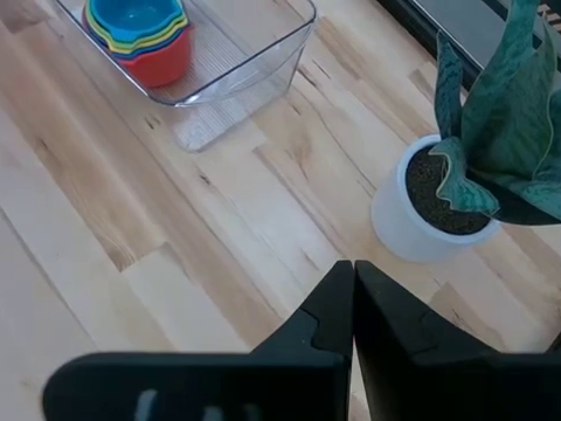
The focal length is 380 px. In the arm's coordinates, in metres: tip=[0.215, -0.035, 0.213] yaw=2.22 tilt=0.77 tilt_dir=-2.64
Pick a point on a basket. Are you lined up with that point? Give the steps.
Basket: pixel (250, 33)
Where the gripper would land if lowered straight down: (294, 338)
Offset right in the picture ≈ -0.060 m
Offset up in the picture ≈ 0.320 m
Picture right, in the arm's axes = (cos(yaw), sin(yaw)) = (cos(2.22), sin(2.22)) = (-0.605, 0.797)
Picture up, in the arm's axes = (-sin(yaw), cos(yaw)) = (-0.797, -0.605)
Move = offset right · picture right + offset up · picture up = -0.060 · (-0.605, 0.797) + 0.320 · (-0.797, -0.605) = (-0.219, -0.241) m
Goal = tip + move = (0.215, -0.035) + (-0.219, -0.241) = (-0.004, -0.276) m
Distance to move = √((-0.219)² + (-0.241)²) = 0.326 m
Lined up (within 0.02 m)? 0.326 ≥ 0.02, so no
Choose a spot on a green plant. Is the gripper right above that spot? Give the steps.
Green plant: pixel (546, 150)
Where the gripper would land if lowered straight down: (294, 338)
Offset right in the picture ≈ 0.107 m
Offset up in the picture ≈ 0.075 m
Picture right, in the arm's axes = (cos(yaw), sin(yaw)) = (cos(2.22), sin(2.22)) = (-0.605, 0.797)
Picture up, in the arm's axes = (-sin(yaw), cos(yaw)) = (-0.797, -0.605)
Move = offset right · picture right + offset up · picture up = 0.107 · (-0.605, 0.797) + 0.075 · (-0.797, -0.605) = (-0.125, 0.040) m
Goal = tip + move = (0.215, -0.035) + (-0.125, 0.040) = (0.090, 0.005) m
Distance to move = √((-0.125)² + 0.040²) = 0.131 m
Lined up (within 0.02 m)? 0.131 ≥ 0.02, so no
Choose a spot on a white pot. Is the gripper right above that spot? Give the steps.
White pot: pixel (422, 244)
Where the gripper would land if lowered straight down: (294, 338)
Offset right in the picture ≈ 0.099 m
Offset up in the picture ≈ 0.071 m
Picture right, in the arm's axes = (cos(yaw), sin(yaw)) = (cos(2.22), sin(2.22)) = (-0.605, 0.797)
Picture up, in the arm's axes = (-sin(yaw), cos(yaw)) = (-0.797, -0.605)
Move = offset right · picture right + offset up · picture up = 0.099 · (-0.605, 0.797) + 0.071 · (-0.797, -0.605) = (-0.116, 0.036) m
Goal = tip + move = (0.215, -0.035) + (-0.116, 0.036) = (0.099, 0.001) m
Distance to move = √((-0.116)² + 0.036²) = 0.121 m
Lined up (within 0.02 m)? 0.121 ≥ 0.02, so no
